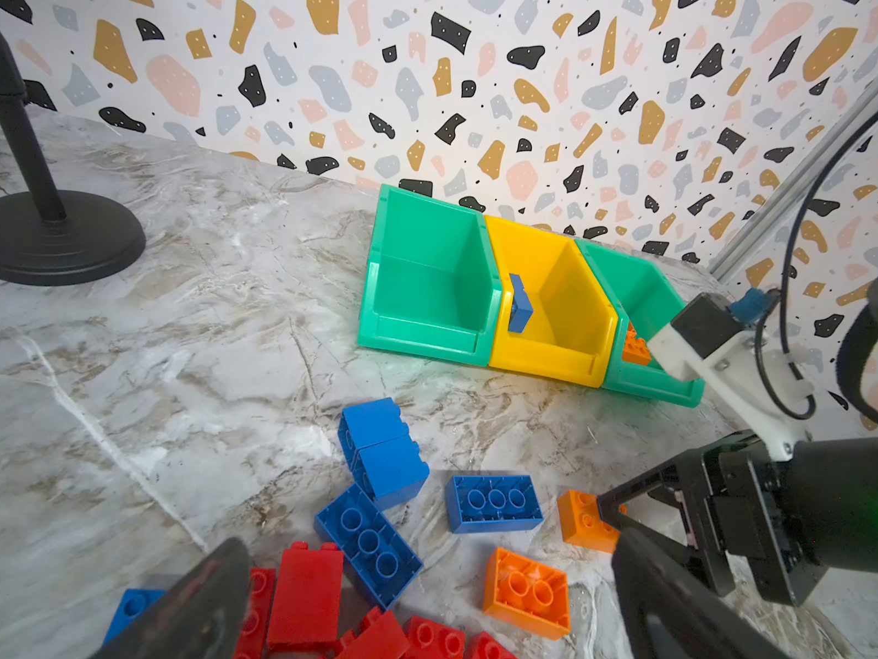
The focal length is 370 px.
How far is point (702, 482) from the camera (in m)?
0.19
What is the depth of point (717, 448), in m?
0.20
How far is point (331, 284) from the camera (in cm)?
38.2
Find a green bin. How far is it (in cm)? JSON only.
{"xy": [434, 285], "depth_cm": 44.0}
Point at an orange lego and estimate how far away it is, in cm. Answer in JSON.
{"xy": [526, 587], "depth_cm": 22.1}
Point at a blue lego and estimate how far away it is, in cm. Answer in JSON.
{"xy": [383, 562], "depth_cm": 21.5}
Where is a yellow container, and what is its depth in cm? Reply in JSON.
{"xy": [566, 331], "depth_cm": 42.1}
